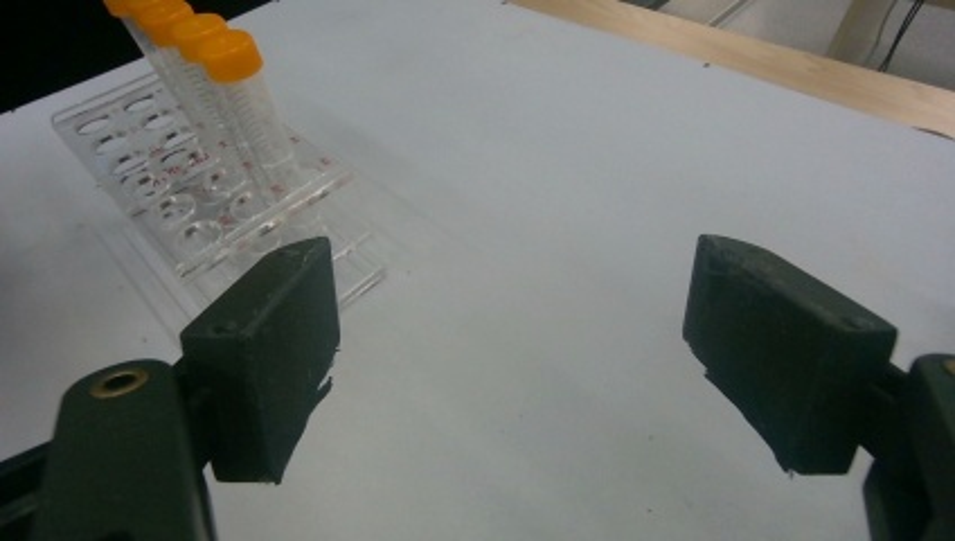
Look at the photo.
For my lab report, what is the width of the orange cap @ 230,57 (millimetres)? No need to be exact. To grasp the orange cap @ 230,57, the gripper must open about 19 mm.
